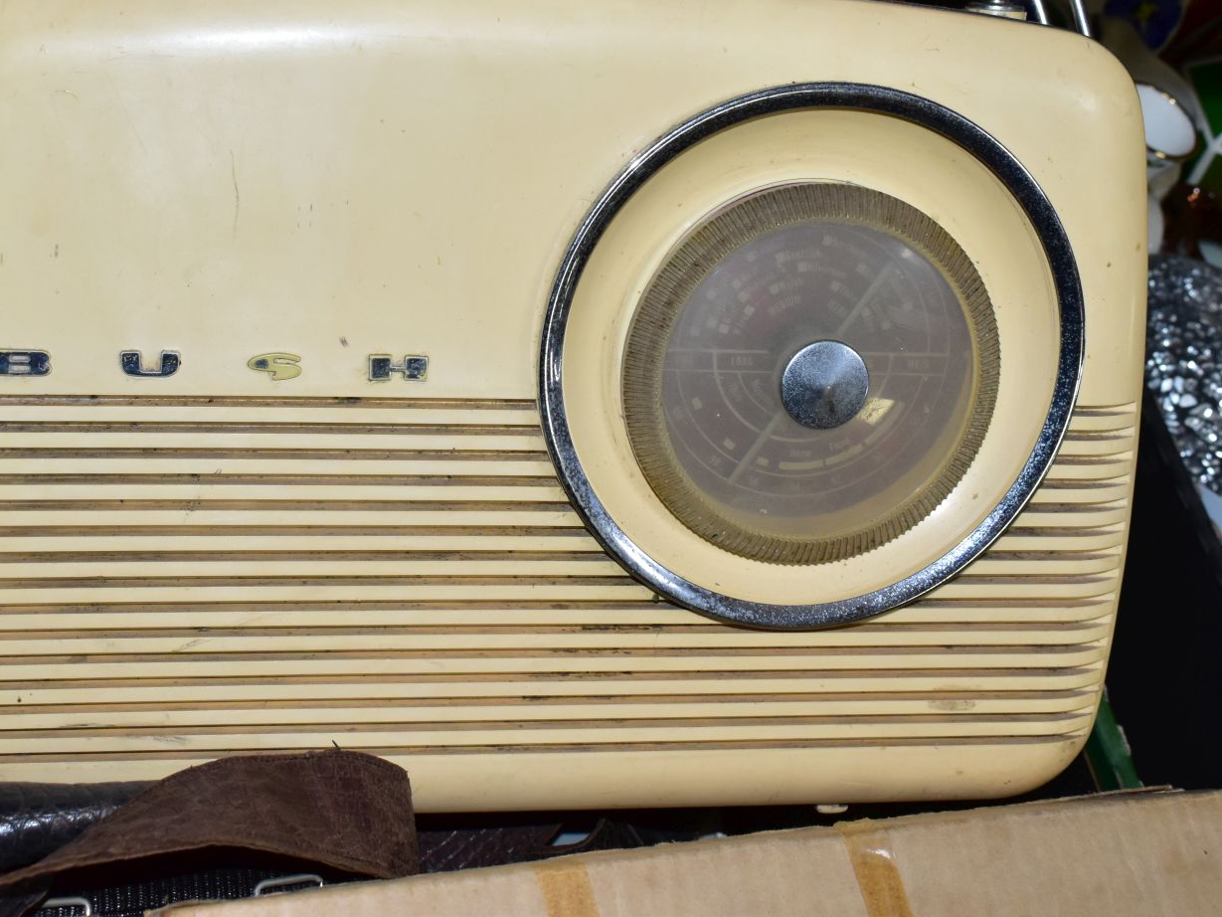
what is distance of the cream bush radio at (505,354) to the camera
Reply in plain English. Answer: That's 472 millimetres.
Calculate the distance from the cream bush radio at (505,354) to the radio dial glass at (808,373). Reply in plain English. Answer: Just about 78 millimetres.
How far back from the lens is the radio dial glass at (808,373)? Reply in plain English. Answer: It's roughly 475 millimetres from the lens.
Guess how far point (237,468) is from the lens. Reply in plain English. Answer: Depth: 466 millimetres.
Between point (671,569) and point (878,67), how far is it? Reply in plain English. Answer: Best guess: 142 millimetres.
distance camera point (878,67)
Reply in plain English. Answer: 479 millimetres.
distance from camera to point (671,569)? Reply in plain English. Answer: About 484 millimetres.
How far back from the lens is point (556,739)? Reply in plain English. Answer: 488 millimetres from the camera.
